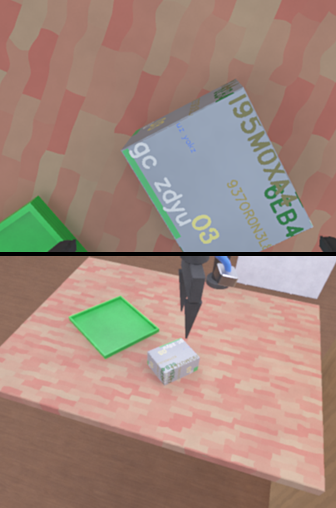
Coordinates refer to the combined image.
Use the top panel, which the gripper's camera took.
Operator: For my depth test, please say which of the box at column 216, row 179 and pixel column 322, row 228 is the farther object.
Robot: I think pixel column 322, row 228.
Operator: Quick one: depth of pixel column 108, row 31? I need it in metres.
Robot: Maybe 0.252m.
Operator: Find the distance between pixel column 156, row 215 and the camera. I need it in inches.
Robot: Looks like 11.2in.
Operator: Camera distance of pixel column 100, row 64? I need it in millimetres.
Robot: Estimated at 258mm.
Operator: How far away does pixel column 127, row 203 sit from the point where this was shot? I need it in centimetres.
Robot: Somewhere near 28.4cm.
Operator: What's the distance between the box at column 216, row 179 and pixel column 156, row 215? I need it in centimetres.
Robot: The distance is about 8.8cm.
